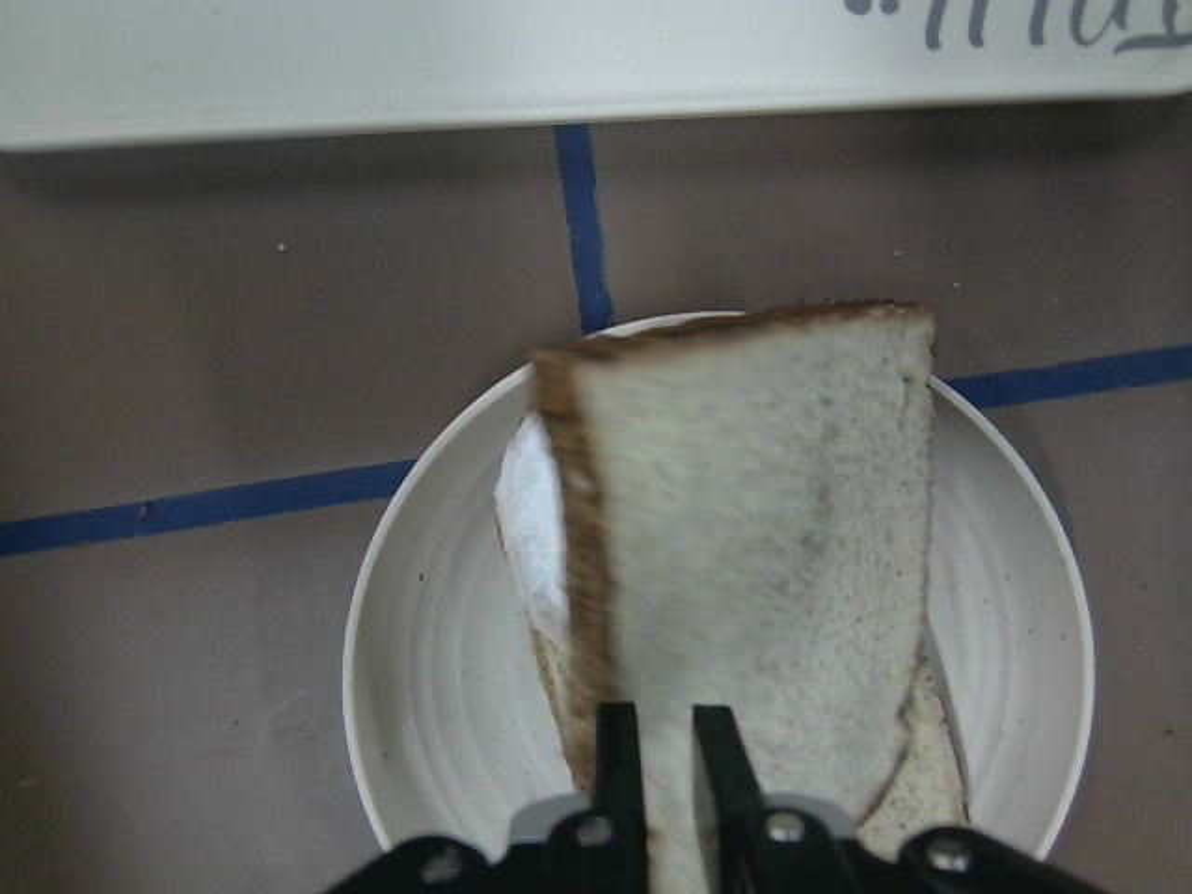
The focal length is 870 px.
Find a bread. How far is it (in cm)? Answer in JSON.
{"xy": [742, 457], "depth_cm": 18.7}
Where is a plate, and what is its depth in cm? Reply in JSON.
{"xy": [453, 740], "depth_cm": 24.6}
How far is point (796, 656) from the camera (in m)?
0.204
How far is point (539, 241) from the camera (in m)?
0.246
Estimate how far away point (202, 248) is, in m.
0.247
